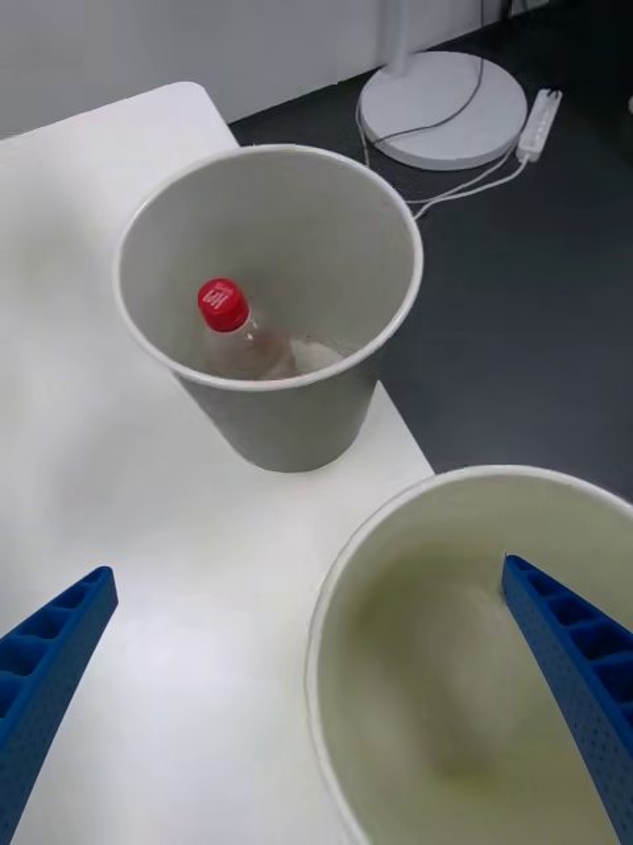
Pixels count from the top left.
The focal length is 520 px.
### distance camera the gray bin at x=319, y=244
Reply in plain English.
Along the camera's viewing axis, the gray bin at x=319, y=244 is 45.7 centimetres out.

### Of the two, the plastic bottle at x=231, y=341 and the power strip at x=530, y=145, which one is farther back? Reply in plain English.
Of the plastic bottle at x=231, y=341 and the power strip at x=530, y=145, the camera is farther from the power strip.

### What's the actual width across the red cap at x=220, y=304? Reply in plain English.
Side to side, the width of the red cap at x=220, y=304 is about 3.0 centimetres.

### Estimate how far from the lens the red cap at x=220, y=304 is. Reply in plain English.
The camera's distance to the red cap at x=220, y=304 comes out to 33.1 centimetres.

